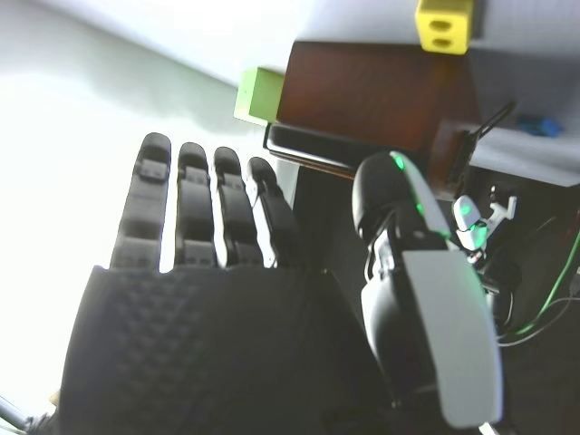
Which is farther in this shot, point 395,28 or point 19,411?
point 19,411

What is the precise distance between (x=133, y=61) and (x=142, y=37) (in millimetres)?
57

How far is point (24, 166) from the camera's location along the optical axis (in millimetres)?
347

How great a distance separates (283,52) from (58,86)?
284mm

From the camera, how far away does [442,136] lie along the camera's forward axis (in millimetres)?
187

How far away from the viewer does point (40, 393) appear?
0.477 meters

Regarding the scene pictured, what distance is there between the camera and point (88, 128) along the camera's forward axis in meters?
0.366

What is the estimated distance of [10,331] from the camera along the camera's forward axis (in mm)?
419

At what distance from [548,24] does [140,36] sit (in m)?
0.365

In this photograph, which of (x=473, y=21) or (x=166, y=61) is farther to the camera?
(x=166, y=61)

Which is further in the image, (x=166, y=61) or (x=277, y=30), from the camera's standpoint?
(x=166, y=61)

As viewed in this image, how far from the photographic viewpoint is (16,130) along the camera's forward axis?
326 millimetres

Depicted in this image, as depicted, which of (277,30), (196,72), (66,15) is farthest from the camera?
(196,72)

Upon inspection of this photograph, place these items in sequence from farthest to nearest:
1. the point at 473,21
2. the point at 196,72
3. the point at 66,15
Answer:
the point at 196,72 → the point at 66,15 → the point at 473,21

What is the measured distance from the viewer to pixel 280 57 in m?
0.267

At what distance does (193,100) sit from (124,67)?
9.7cm

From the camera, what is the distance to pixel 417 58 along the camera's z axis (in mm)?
176

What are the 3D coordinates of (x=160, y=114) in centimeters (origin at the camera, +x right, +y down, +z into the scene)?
(-18.7, -17.0, 40.7)

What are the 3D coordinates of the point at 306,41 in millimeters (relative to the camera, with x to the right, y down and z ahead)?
(12, -145, 212)

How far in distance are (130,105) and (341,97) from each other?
0.321 m

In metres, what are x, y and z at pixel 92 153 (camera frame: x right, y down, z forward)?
(-0.270, -0.109, 0.382)

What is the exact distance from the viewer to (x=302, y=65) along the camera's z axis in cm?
21.2

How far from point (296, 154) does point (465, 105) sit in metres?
0.134
